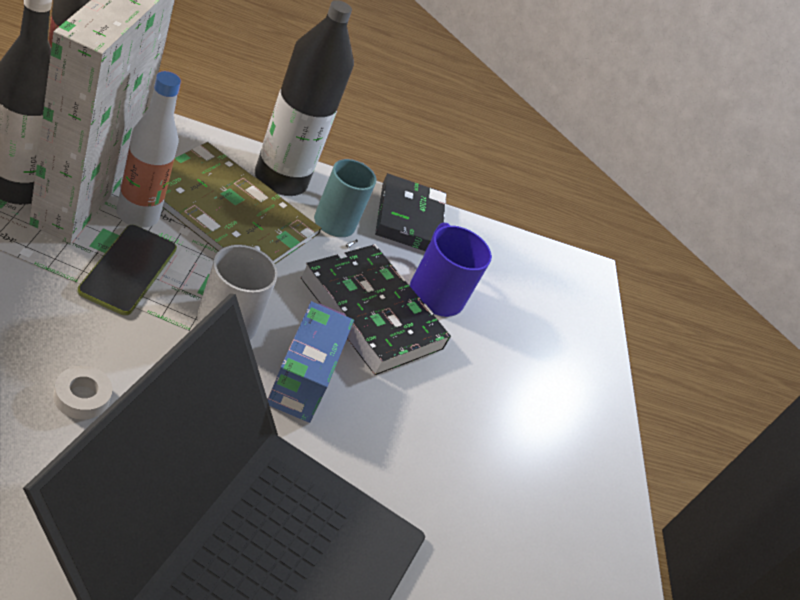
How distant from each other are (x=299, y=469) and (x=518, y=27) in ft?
9.66

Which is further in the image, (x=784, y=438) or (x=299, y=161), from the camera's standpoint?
(x=784, y=438)

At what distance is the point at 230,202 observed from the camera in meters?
1.43

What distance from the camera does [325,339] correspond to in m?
1.23

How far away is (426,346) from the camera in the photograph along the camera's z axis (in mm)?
1356

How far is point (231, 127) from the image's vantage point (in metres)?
3.06

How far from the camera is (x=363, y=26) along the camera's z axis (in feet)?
12.41

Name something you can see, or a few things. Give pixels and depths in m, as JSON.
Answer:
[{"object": "book", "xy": [376, 308], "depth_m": 1.362}, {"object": "mug", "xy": [242, 275], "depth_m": 1.282}]

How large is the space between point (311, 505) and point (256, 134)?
2.13 m

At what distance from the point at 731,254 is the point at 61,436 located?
279.8 centimetres

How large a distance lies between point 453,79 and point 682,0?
2.959 ft

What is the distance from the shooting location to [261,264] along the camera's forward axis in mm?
1260

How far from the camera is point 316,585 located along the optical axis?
106.0 cm

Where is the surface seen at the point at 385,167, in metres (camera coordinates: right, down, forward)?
(-0.048, -0.436, 3.204)

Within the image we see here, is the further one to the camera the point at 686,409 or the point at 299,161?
the point at 686,409

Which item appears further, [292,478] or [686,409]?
[686,409]

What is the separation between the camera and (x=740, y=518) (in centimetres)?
222.5

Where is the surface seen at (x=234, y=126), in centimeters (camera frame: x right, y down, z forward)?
(-52.2, -54.8, 307.0)
